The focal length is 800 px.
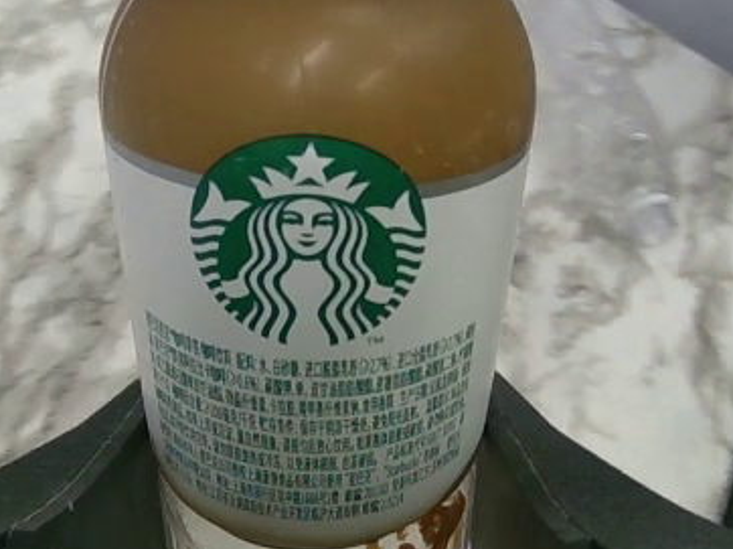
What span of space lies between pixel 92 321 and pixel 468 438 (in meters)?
0.301

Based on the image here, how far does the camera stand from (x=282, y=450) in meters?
0.095

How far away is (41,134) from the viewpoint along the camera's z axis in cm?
42.1

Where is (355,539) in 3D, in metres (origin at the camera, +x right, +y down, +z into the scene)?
(-0.001, 0.035, 0.103)

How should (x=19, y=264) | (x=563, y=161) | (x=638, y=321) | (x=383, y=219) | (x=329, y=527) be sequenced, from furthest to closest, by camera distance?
(x=563, y=161), (x=638, y=321), (x=19, y=264), (x=329, y=527), (x=383, y=219)

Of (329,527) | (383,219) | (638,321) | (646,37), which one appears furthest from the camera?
(646,37)

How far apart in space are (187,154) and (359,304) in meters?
0.024

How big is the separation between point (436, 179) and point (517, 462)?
39 millimetres

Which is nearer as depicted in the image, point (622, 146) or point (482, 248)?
point (482, 248)

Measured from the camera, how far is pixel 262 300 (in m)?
0.085

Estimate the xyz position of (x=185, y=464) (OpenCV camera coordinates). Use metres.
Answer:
(-0.024, 0.025, 0.105)

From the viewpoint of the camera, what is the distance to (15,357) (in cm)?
35.5

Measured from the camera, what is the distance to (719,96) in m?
0.609

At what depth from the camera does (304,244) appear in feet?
0.266

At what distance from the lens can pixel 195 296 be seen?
0.087m

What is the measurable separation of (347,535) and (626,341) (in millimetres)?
386

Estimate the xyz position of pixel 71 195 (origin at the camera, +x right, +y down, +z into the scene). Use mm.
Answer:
(-152, -41, 407)

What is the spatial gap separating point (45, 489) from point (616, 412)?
1.266 feet

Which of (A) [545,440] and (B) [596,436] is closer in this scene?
(A) [545,440]

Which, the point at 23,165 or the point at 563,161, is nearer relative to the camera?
the point at 23,165

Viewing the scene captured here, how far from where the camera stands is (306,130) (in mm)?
75

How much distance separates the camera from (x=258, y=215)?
0.080m

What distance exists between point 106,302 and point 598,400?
0.857 ft
